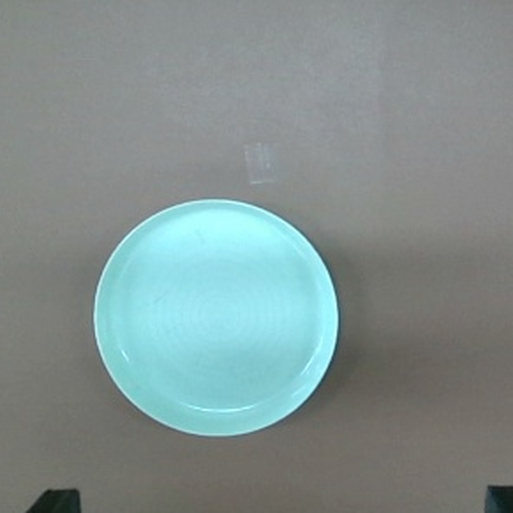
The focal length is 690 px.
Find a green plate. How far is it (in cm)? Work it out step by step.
Position in the image: (217, 297)
Edges: (94, 317), (337, 317)
Apparent size = 337 - 94 = 243 px
Real size ~ 18.5 cm
Depth = focal length * real size / apparent size = 690 * 18.5 / 243 = 52.5 cm
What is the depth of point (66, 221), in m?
0.522
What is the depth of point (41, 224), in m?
0.522
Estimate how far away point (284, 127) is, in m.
0.518
